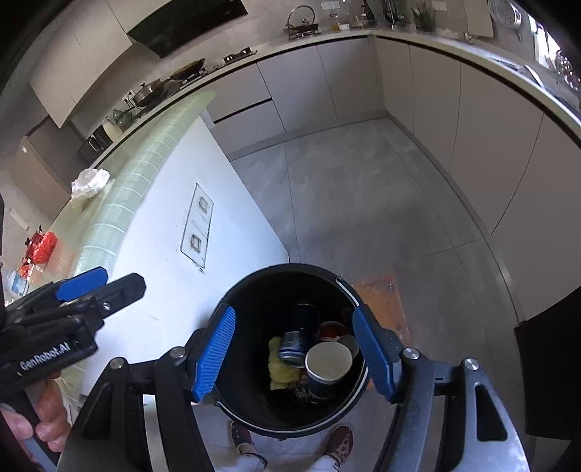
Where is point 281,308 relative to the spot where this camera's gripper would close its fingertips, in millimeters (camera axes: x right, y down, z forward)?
(-20, 65, 256)

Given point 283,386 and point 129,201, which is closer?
point 129,201

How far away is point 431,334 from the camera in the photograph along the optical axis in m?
0.72

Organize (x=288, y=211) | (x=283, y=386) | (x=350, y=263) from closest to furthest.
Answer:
1. (x=283, y=386)
2. (x=350, y=263)
3. (x=288, y=211)

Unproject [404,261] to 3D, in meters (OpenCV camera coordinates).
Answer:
(0.508, 0.048, 0.919)

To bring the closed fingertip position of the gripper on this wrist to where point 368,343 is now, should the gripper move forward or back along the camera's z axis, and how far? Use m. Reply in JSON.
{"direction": "back", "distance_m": 0.043}

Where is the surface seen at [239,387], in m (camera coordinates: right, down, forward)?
(-0.084, 0.216, 0.299)

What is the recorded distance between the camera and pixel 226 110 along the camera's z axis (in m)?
1.39

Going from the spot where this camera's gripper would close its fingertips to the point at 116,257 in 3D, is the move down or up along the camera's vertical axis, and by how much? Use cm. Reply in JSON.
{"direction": "up", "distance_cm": 2.9}

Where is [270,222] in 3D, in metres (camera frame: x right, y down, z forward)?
(-0.128, -0.162, 1.290)

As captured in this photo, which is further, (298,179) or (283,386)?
(298,179)

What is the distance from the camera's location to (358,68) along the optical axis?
1151 mm

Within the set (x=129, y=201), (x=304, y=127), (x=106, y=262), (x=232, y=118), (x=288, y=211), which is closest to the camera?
(x=106, y=262)

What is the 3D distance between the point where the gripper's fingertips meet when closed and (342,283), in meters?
0.16

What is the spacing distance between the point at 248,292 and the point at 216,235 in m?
0.23

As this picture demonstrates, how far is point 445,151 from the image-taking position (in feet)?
2.98

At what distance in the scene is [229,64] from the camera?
3.594 ft

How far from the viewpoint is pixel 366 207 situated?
113.0 centimetres

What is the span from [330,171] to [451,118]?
826 millimetres

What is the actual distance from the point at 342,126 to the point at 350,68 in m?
0.53

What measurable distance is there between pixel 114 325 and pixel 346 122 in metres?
1.91

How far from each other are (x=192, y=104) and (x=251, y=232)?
44.2 centimetres

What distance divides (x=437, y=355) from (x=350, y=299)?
2.406 feet

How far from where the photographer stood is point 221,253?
502mm

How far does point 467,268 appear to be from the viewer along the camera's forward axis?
2.582ft

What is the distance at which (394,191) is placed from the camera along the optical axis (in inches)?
44.38

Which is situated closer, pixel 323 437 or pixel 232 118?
pixel 323 437
